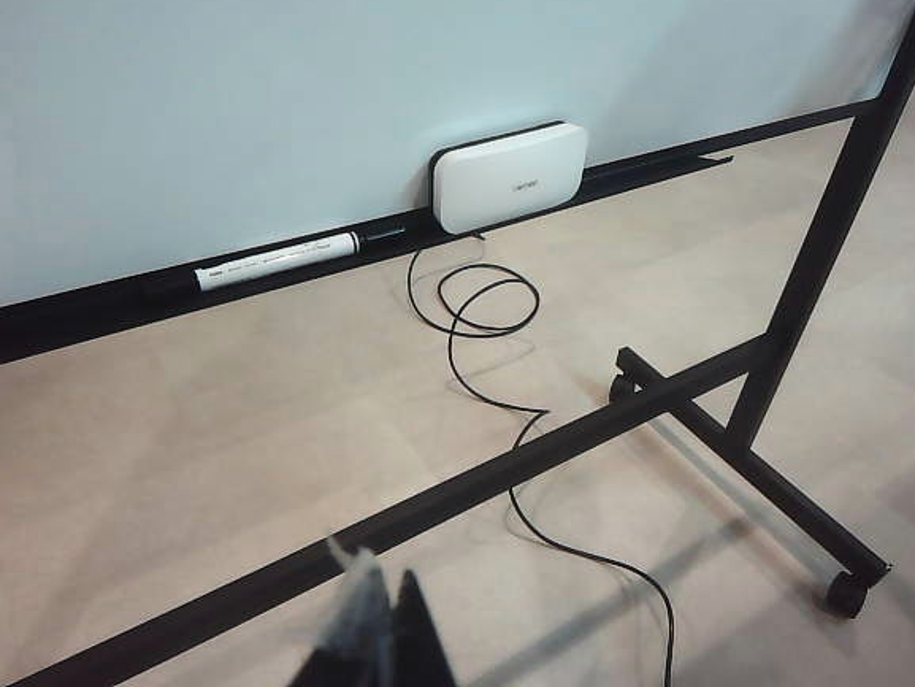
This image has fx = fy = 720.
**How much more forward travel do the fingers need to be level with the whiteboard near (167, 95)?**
approx. 33.3 centimetres

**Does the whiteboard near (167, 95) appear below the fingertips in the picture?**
no

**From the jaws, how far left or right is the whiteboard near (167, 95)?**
15.2 centimetres left

